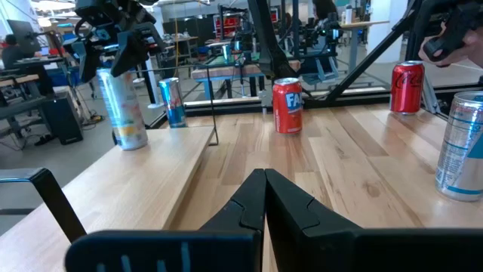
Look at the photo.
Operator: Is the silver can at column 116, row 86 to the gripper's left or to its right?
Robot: Left.
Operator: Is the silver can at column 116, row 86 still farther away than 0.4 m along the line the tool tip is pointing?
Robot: No.
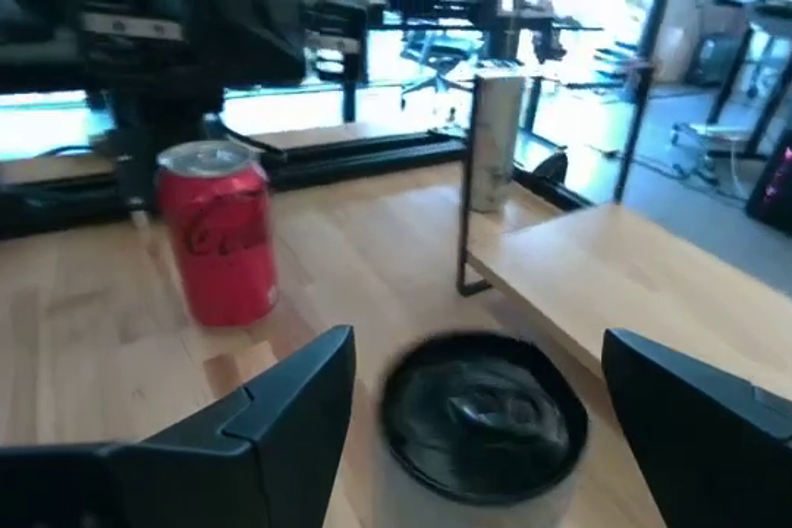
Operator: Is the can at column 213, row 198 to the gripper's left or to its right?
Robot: Left.
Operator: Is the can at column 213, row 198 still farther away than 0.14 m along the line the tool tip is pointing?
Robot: Yes.
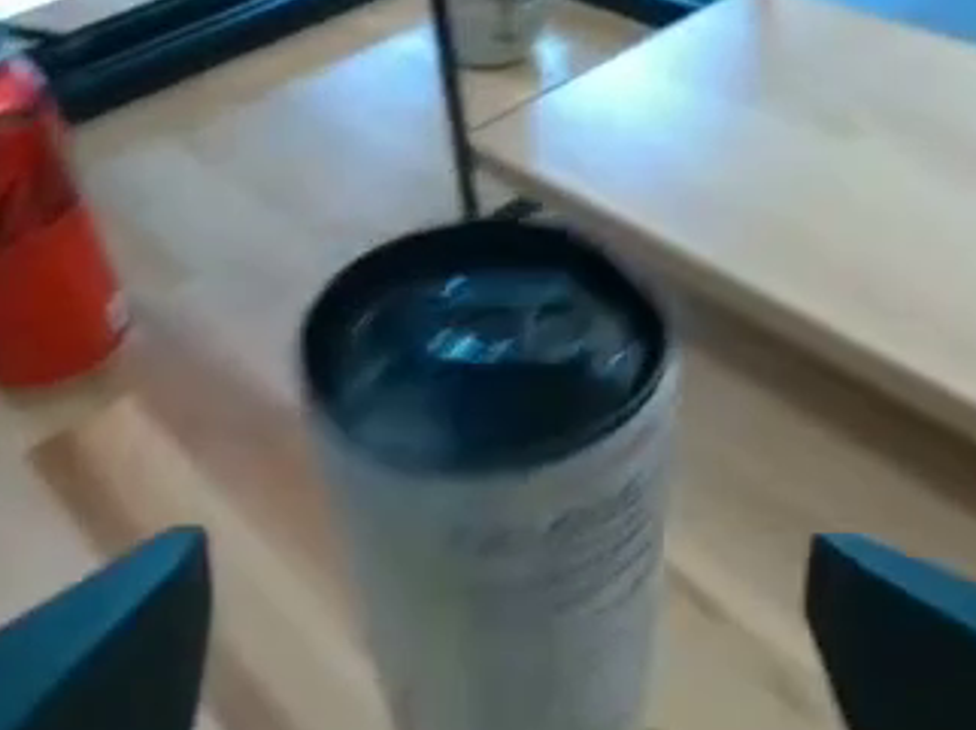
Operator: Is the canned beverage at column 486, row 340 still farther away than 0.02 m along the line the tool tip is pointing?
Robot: Yes.
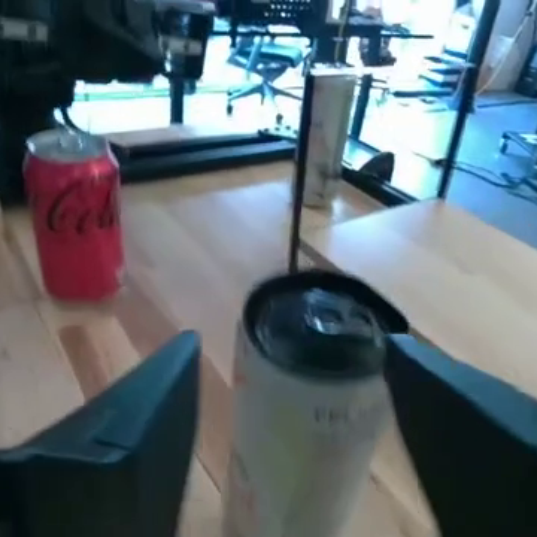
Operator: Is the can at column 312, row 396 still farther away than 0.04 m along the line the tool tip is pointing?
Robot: No.
